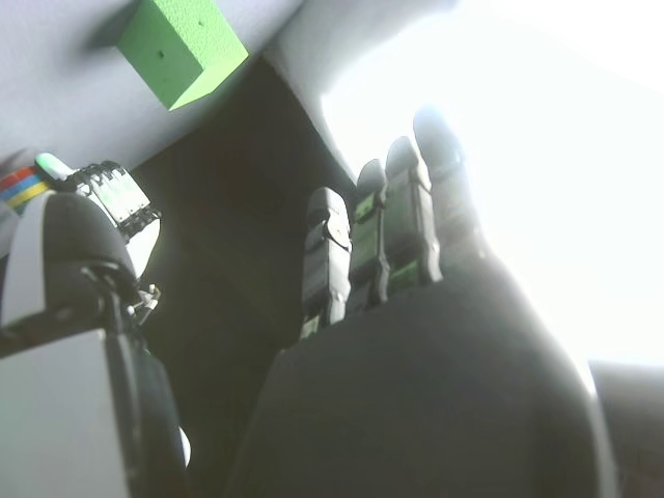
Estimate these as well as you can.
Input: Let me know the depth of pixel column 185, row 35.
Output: 24.1 centimeters
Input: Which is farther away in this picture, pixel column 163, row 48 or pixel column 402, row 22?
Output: pixel column 402, row 22
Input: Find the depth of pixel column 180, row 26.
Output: 23.8 centimeters
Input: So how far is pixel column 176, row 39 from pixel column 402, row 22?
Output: 30.6 centimeters
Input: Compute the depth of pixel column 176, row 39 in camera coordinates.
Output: 23.9 centimeters
